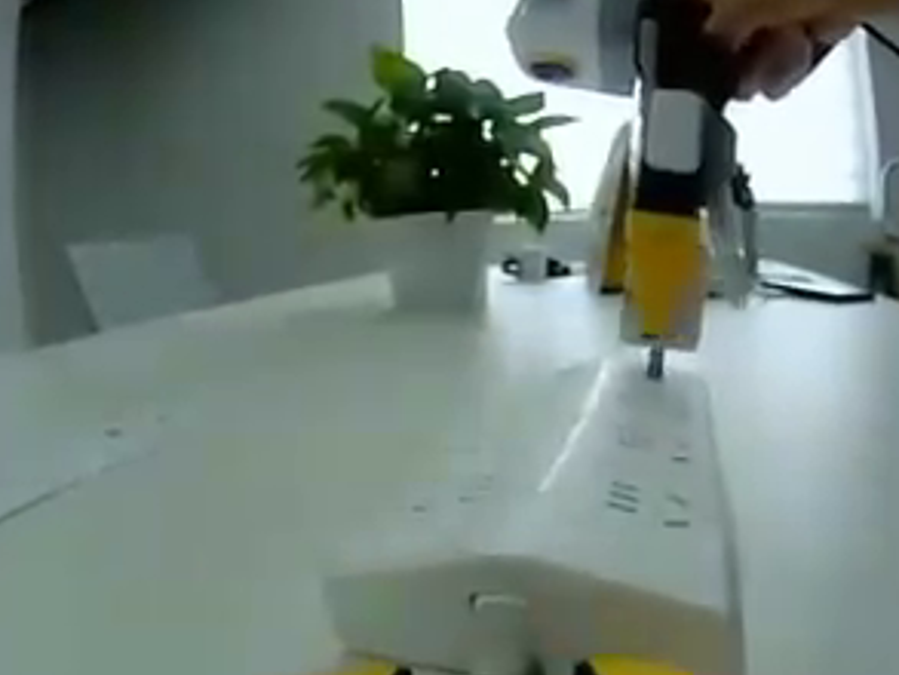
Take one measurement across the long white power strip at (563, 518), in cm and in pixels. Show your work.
Real size ~ 9.2 cm
Opposite edges: (383, 522), (724, 516)
Size in the image = sqrt((724 - 383)**2 + (522 - 516)**2) = 341 px
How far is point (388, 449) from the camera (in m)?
0.32
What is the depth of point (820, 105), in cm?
203.8
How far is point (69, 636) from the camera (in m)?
0.15
